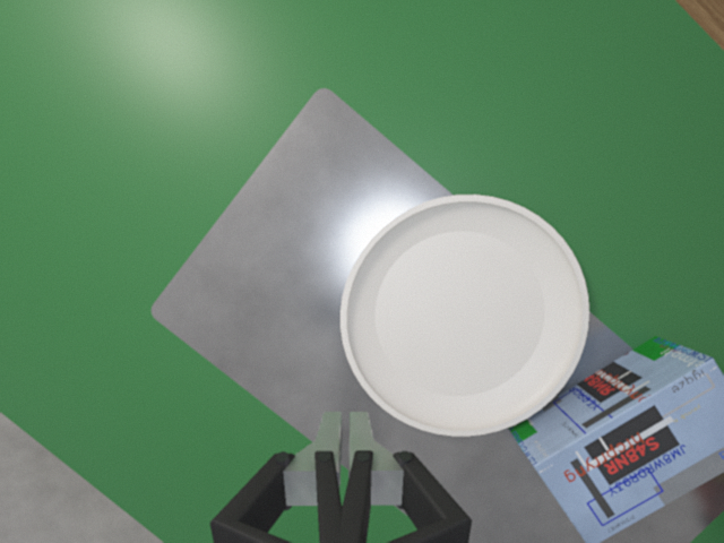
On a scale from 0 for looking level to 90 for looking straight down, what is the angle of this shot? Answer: 83°.
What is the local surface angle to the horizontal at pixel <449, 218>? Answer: 23°.
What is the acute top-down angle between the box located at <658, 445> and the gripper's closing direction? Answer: 35°.
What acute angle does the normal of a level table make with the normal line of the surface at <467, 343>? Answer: 0°.
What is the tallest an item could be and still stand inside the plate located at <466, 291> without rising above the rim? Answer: 12 millimeters.
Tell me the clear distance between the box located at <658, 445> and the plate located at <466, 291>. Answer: 7 millimeters.
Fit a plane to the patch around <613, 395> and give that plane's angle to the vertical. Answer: 0°.
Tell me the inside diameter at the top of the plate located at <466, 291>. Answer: 158 millimeters.
